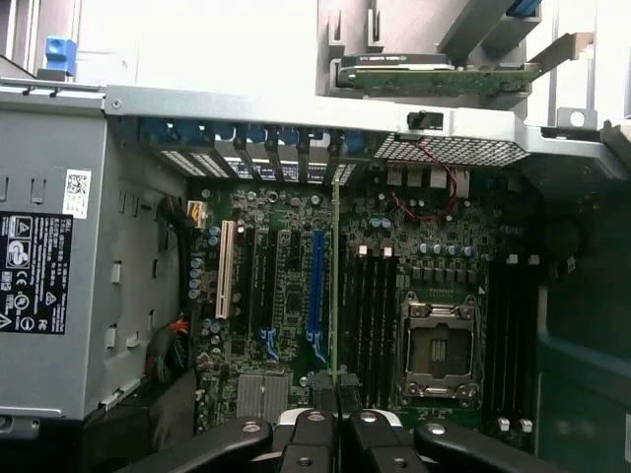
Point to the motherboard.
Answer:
[286, 296]

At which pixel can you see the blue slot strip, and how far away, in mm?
[316,285], 346 mm

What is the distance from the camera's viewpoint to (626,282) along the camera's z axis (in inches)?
10.41

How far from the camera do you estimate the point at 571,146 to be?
228 millimetres

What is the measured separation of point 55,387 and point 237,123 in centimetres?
17.8

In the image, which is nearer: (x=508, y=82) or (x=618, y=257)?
(x=618, y=257)

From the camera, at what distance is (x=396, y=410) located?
0.350 metres

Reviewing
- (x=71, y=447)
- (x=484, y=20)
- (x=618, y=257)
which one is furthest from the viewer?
(x=484, y=20)

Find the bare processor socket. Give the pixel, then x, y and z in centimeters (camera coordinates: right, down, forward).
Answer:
(440, 345), at (11.4, 9.5, 35.2)

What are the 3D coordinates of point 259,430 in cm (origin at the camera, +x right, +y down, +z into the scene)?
(-1.3, 4.4, 8.9)

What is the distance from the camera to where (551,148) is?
227 millimetres

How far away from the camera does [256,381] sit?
1.125ft

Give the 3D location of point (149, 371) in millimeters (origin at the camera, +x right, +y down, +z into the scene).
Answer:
(-120, 94, 280)

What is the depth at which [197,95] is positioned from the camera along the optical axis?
206 mm

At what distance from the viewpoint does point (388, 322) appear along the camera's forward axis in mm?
352

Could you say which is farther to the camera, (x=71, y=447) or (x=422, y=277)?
(x=422, y=277)

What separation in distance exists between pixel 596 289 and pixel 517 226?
0.089 meters

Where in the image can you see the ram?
(337, 285)

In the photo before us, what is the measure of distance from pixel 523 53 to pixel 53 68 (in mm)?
401

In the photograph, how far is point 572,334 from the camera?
31.5 cm

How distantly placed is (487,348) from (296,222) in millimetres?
210
